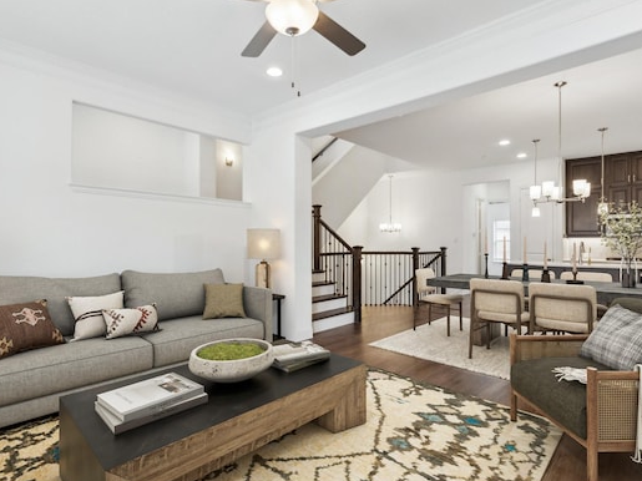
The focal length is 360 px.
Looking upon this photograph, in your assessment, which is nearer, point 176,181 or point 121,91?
point 121,91

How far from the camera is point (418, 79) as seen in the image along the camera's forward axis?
3.27m

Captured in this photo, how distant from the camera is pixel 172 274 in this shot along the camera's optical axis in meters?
3.68

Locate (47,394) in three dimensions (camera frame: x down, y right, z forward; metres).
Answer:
(1.00, -1.78, 2.34)

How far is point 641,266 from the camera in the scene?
5.73 m

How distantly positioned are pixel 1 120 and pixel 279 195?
2.68 meters

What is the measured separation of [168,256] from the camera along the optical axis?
4.07m

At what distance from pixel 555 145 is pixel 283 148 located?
15.5 ft

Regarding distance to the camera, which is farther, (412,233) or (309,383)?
(412,233)

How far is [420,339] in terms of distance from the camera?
173 inches

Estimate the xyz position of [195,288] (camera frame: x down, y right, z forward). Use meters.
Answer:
(0.49, -1.29, 3.70)

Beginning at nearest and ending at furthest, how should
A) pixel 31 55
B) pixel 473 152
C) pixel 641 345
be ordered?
pixel 641 345 < pixel 31 55 < pixel 473 152

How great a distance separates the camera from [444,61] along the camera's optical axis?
3092mm

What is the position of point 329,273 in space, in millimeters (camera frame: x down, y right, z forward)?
(566, 148, 6163)

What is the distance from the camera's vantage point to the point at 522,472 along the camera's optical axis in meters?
1.87

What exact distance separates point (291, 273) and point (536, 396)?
9.38 ft

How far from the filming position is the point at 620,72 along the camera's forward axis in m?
3.51

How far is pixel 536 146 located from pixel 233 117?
16.6 feet

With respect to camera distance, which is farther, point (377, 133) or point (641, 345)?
point (377, 133)

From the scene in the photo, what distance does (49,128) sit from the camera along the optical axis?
3.36 metres

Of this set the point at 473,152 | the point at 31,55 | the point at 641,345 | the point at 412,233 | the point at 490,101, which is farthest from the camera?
the point at 412,233

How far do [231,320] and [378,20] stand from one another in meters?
2.86

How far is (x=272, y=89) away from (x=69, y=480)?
368 cm
